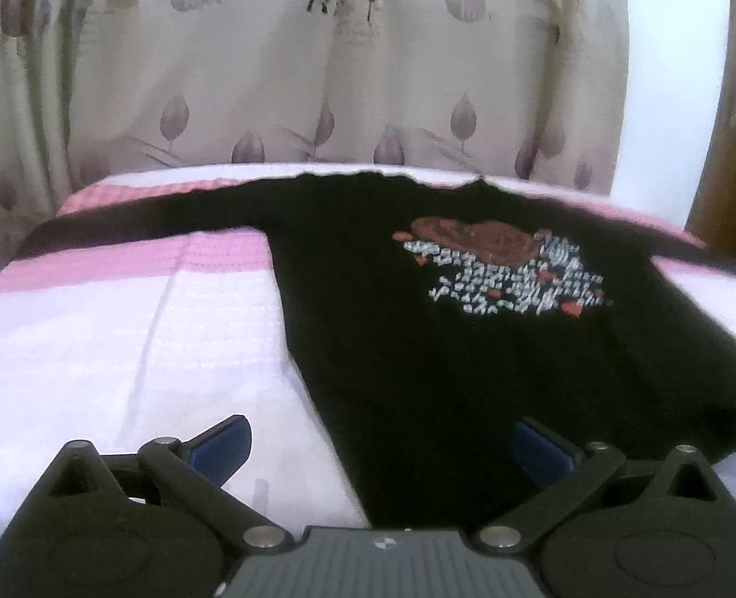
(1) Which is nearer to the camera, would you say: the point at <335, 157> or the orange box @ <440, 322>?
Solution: I can't find the orange box in this picture.
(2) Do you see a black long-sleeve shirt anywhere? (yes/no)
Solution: yes
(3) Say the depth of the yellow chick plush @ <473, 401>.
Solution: This image doesn't seem to have a yellow chick plush in it.
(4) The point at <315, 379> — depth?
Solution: approximately 22.8 cm
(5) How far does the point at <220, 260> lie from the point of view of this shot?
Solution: approximately 34.7 cm
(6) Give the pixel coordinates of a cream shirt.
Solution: I don't see a cream shirt.
